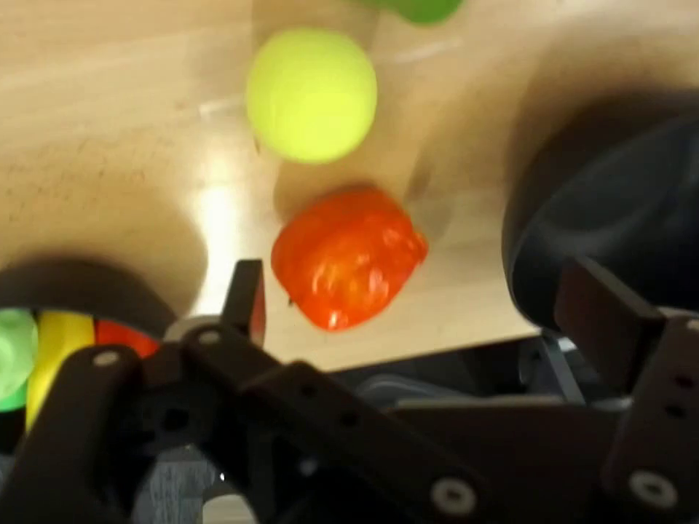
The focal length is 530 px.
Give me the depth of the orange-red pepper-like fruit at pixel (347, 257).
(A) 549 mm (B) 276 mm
B
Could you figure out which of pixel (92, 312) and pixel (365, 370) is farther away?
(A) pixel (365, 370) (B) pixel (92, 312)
A
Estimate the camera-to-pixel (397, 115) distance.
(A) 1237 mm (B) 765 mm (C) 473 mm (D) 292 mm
D
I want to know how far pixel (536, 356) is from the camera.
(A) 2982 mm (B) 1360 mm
B
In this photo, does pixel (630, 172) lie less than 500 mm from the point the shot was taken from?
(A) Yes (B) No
A
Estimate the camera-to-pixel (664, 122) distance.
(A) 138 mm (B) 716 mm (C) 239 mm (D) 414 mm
C
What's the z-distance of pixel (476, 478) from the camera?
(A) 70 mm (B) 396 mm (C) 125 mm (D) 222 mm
A
